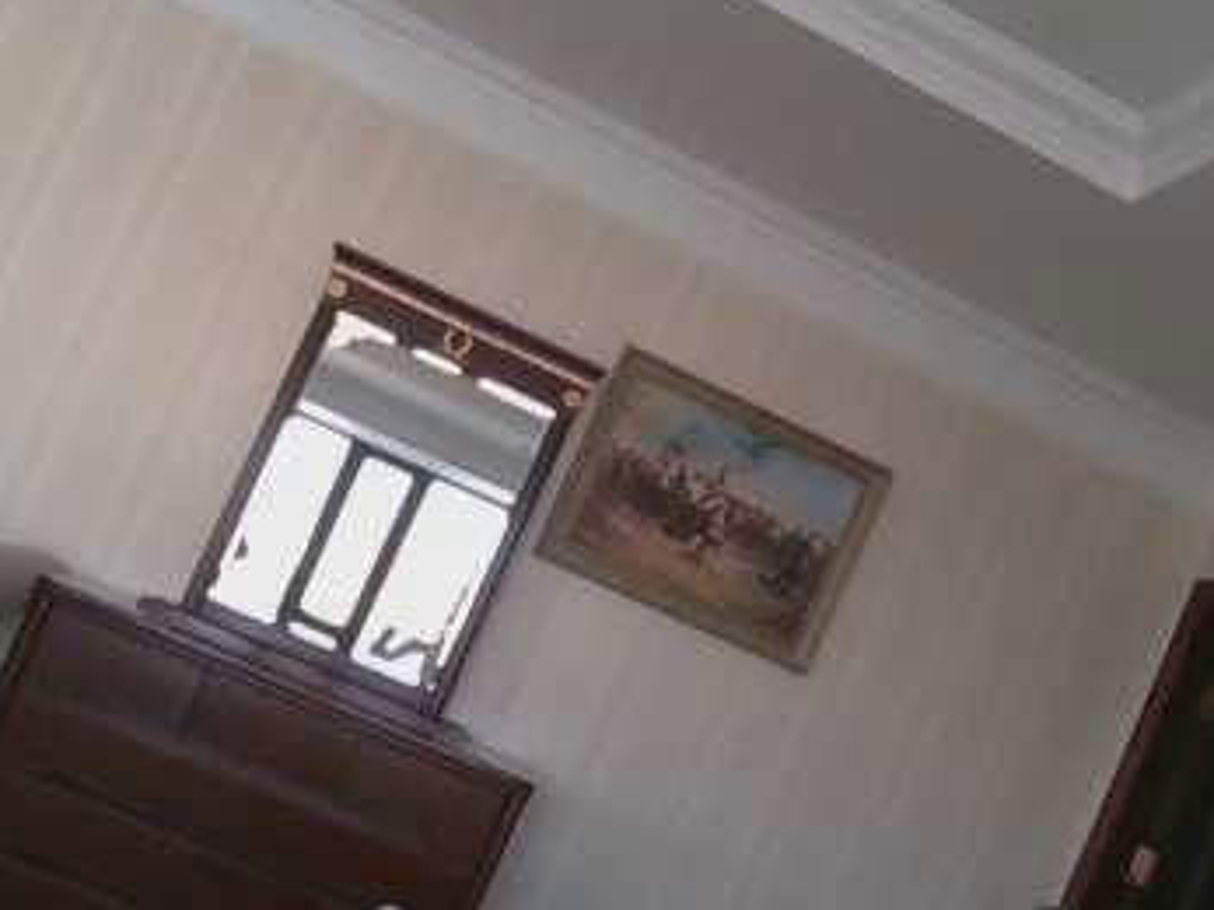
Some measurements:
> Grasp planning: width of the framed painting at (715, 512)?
0.80m
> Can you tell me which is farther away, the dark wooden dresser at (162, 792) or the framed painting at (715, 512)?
the framed painting
